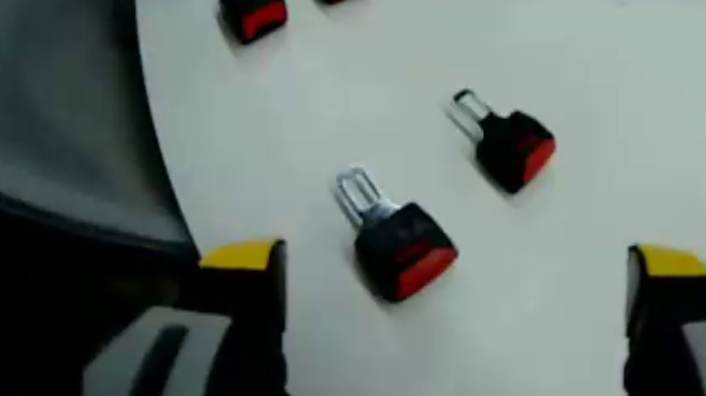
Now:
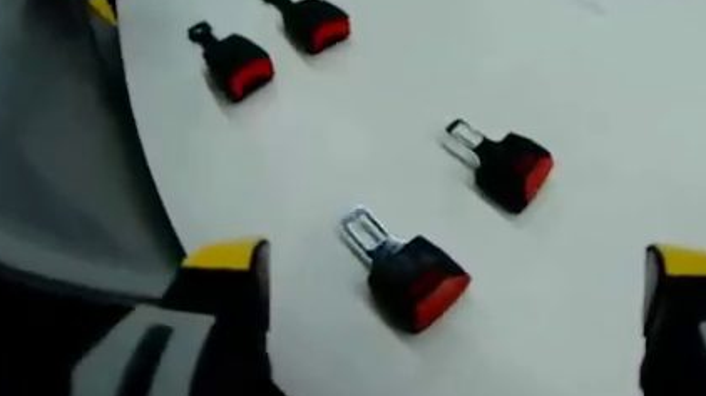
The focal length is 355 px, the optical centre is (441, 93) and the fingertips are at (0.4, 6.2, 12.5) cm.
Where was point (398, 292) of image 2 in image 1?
[384, 258]
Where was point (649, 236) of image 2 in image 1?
[635, 236]
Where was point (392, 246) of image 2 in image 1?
[384, 210]
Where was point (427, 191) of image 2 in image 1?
[427, 159]
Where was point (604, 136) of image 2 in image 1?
[608, 124]
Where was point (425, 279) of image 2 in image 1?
[413, 248]
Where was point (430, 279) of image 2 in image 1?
[418, 249]
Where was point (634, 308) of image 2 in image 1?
[618, 308]
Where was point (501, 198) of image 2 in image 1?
[499, 175]
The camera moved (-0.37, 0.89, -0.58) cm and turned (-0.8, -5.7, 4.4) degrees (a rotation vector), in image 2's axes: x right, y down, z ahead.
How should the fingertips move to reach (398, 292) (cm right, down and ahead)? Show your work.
In image 1: (384, 258)
Lens distortion: too large to triangulate
Depth by eye ≈ 17.6 cm
Right of the camera ≈ -2.4 cm
Down from the camera ≈ 11.2 cm
Offset = (right, down, depth) - fingertips = (-2.4, 11.2, 17.6) - (0.4, 6.2, 12.5) = (-2.8, 5.0, 5.1) cm
Would closing now pinch that exact spot? no
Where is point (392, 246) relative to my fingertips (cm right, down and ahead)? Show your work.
In image 1: (384, 210)
Lens distortion: too large to triangulate
Depth by eye ≈ 20.9 cm
Right of the camera ≈ -3.1 cm
Down from the camera ≈ 9.7 cm
Offset = (right, down, depth) - fingertips = (-3.1, 9.7, 20.9) - (0.4, 6.2, 12.5) = (-3.5, 3.5, 8.4) cm
Would closing now pinch that exact spot? no
